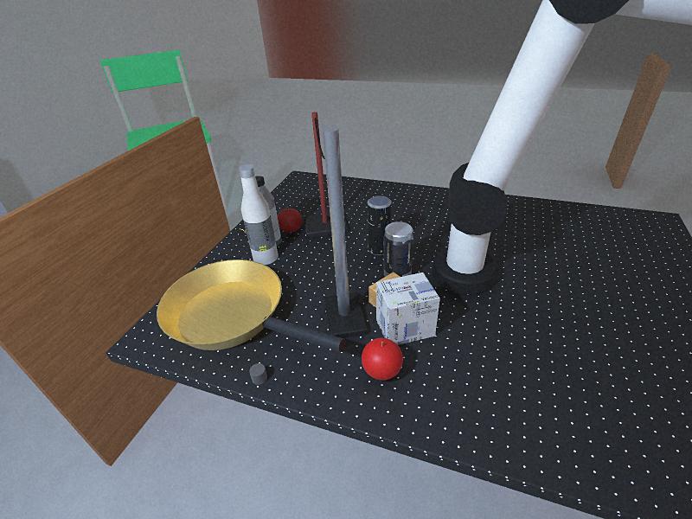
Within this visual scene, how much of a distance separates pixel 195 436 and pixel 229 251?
716mm

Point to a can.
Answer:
[378,222]

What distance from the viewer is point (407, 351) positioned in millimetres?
701

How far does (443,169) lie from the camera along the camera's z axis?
2777 mm

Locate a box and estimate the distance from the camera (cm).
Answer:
[406,308], 66.1 cm

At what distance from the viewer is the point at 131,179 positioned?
112.8 centimetres

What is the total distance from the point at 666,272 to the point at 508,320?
0.387m

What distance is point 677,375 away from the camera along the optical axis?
0.634 meters

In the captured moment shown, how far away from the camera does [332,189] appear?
23.31 inches

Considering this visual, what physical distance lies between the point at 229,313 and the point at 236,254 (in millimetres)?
208

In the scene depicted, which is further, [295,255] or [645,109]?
[645,109]

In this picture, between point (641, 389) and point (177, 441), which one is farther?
point (177, 441)

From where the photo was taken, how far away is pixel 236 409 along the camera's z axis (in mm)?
1368

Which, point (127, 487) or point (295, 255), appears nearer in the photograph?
point (295, 255)

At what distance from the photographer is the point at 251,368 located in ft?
2.168

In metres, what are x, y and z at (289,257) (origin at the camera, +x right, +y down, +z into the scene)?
(-0.135, -0.005, 0.941)

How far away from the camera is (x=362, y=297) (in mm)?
818

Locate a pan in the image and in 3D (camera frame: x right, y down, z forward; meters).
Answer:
(229, 307), at (-0.239, 0.099, 0.808)

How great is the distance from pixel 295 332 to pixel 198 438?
86.4 cm

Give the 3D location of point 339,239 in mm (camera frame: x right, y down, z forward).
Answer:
(-11, -33, 647)

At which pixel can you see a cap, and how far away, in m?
(258, 374), 0.650 m
